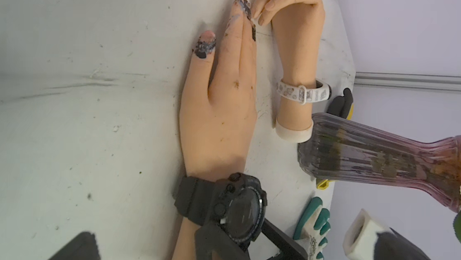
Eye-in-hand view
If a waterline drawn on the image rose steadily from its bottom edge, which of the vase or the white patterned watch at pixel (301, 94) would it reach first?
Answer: The vase.
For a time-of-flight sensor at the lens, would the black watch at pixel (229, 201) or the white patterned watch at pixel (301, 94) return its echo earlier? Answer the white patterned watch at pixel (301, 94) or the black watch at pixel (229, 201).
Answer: The black watch.
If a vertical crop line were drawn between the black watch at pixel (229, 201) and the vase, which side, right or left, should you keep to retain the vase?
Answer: Right.
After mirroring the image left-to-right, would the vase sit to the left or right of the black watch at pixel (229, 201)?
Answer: Left.
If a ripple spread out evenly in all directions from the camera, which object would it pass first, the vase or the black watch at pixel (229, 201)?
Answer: The black watch.
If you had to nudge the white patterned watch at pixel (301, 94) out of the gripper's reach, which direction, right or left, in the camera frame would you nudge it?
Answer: Right.
